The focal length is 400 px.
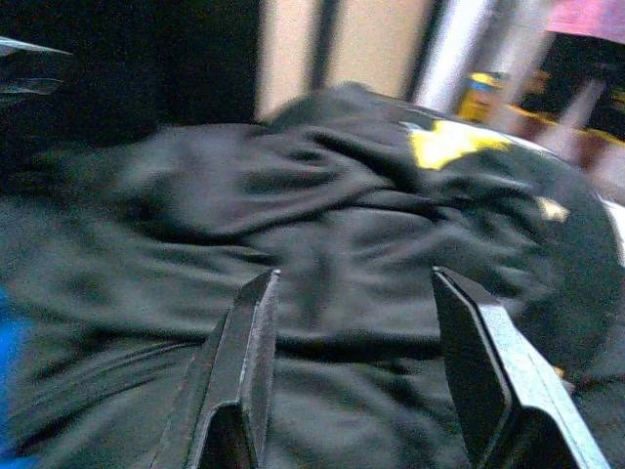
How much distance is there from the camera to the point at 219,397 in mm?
67

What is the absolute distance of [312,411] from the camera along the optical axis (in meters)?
0.124

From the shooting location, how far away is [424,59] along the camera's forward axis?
95.8 centimetres

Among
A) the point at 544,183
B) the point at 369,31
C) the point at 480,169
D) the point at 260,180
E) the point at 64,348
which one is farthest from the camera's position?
the point at 369,31

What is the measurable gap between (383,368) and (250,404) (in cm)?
8.5

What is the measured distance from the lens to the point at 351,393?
0.132 m

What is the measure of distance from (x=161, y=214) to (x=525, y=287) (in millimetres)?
171

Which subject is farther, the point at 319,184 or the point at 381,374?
the point at 319,184

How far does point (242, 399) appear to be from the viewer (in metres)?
0.068

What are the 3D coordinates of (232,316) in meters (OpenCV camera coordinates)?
(-0.017, 0.019, 0.086)

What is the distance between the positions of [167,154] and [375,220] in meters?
0.096

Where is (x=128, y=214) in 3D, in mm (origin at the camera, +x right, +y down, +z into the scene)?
(-73, -6, 157)

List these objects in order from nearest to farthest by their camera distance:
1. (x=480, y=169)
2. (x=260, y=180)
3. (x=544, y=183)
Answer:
(x=260, y=180), (x=480, y=169), (x=544, y=183)

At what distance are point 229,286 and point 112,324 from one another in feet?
0.135

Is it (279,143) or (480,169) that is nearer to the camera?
(279,143)

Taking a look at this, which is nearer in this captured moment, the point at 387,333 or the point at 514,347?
the point at 514,347

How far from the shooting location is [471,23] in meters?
0.995

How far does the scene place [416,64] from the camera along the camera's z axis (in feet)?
3.188

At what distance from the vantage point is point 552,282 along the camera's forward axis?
202mm

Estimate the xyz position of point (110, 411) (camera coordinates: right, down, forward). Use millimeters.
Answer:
(-62, 56, 122)

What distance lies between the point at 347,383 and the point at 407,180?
0.379ft

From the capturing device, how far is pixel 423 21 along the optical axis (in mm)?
911

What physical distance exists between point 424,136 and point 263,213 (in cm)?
19.6
